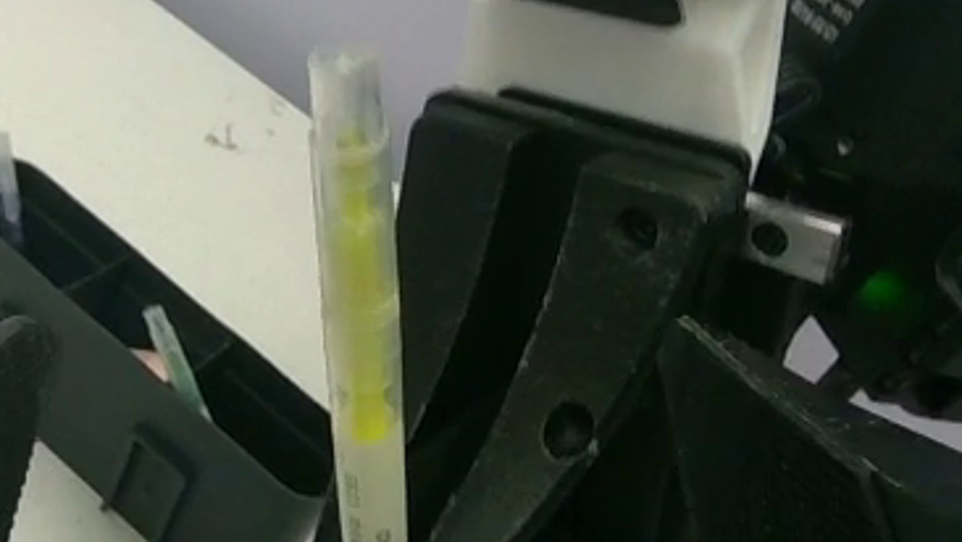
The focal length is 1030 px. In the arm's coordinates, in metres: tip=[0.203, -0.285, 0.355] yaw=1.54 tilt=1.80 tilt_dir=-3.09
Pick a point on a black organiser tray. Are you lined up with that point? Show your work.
Black organiser tray: at (82, 359)
Spot straight below the gripper: below the picture
Gap right in the picture ≈ -0.049 m
Gap up in the picture ≈ 0.247 m
Picture right, in the arm's axes = (cos(yaw), sin(yaw)) = (cos(1.54), sin(1.54)) = (0.031, 1.000)
Picture up, in the arm's axes = (-sin(yaw), cos(yaw)) = (-1.000, 0.031)
Move = gap right · picture right + gap up · picture up = -0.049 · (0.031, 1.000) + 0.247 · (-1.000, 0.031) = (-0.249, -0.041) m
Target = tip + move = (0.203, -0.285) + (-0.249, -0.041) = (-0.046, -0.326) m
Distance to move = √((-0.249)² + (-0.041)²) = 0.252 m
Lined up (within 0.02 m)? 0.252 ≥ 0.02, so no
